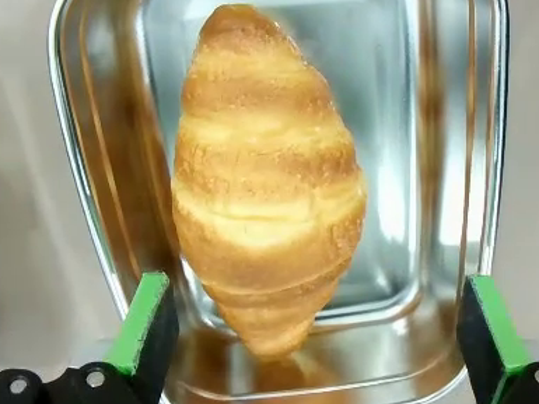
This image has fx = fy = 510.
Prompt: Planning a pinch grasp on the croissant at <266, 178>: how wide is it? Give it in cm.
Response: Side to side, the width of the croissant at <266, 178> is about 6.6 centimeters.

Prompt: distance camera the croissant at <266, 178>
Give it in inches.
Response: The distance between the lens and the croissant at <266, 178> is 6.0 inches.

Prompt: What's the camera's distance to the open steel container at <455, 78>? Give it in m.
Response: The z-distance from the camera to the open steel container at <455, 78> is 0.161 meters.

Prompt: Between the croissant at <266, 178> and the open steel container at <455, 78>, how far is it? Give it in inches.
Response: The direct distance between the open steel container at <455, 78> and the croissant at <266, 178> works out to 2.7 inches.

